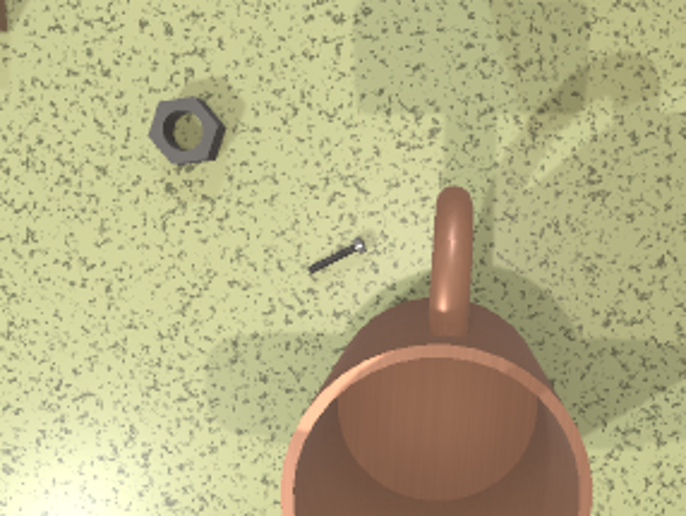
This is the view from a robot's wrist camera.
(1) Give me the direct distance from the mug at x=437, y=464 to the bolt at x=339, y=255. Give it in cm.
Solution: Somewhere around 7.9 centimetres.
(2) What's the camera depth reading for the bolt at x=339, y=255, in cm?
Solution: That's 25.5 centimetres.
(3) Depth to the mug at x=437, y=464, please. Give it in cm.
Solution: Around 25.6 centimetres.
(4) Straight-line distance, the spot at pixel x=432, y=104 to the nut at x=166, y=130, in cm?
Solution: Around 8.5 centimetres, point to point.
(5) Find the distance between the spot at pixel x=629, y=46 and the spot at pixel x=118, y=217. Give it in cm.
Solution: Close to 17.6 centimetres.
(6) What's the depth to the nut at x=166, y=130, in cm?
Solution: Maybe 25.6 centimetres.
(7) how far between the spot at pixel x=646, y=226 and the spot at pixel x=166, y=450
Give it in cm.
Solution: Around 18.1 centimetres, point to point.
